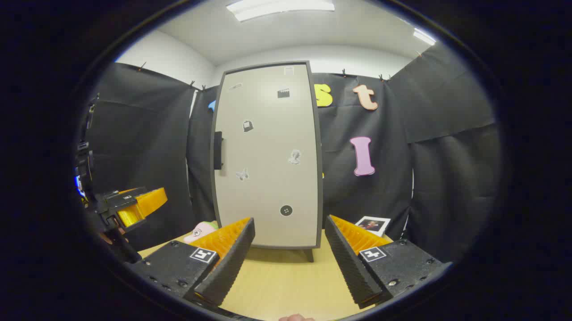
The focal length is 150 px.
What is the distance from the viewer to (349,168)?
977mm

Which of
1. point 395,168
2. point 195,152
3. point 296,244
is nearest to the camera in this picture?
point 296,244

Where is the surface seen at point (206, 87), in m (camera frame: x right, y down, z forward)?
(-0.898, -0.966, 1.188)

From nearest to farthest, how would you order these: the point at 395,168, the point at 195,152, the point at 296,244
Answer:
1. the point at 296,244
2. the point at 395,168
3. the point at 195,152

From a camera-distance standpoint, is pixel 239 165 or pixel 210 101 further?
pixel 210 101

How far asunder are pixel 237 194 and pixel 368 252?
0.45 m

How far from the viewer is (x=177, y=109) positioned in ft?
3.04

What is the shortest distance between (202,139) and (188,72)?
1.30 m

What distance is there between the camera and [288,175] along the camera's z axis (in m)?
0.45

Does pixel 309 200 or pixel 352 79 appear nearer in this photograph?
pixel 309 200

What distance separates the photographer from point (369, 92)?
2.762 feet

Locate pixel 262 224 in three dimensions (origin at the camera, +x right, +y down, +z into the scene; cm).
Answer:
(-8.3, 23.8, 44.8)

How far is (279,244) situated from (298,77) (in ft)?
2.37

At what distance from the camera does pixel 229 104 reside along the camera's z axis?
0.49 m

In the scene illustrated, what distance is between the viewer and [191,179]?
3.524 ft

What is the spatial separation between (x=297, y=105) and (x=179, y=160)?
1.10m

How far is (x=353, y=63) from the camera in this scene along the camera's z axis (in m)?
0.95

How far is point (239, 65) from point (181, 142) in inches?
51.98

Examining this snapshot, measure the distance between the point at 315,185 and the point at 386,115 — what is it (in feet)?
2.66

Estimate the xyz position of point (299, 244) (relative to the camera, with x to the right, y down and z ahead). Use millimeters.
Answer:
(43, 326, 432)

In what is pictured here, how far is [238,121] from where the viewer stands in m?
0.48

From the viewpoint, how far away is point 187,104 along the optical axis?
3.394 feet

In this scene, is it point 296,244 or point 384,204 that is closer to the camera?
point 296,244
